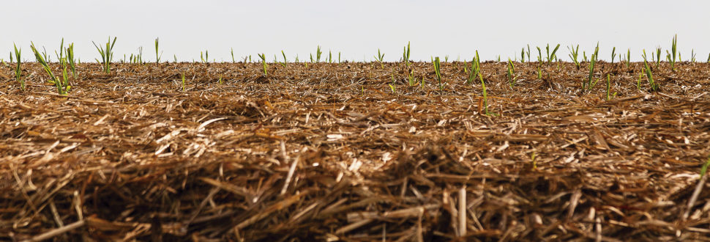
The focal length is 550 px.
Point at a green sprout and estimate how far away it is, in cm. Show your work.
Position in the image: (48, 70)
Edges: (30, 42), (66, 94)
Size in pixels = sqrt((66 - 30)^2 + (94 - 42)^2) = 63 px
Actual size: about 20.0 cm
Distance from the camera = focal length * actual size / size in pixels = 550 * 20.0 / 63 = 174.6 cm
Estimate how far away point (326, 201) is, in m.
0.835
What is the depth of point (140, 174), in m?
0.882
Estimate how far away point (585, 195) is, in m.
0.871
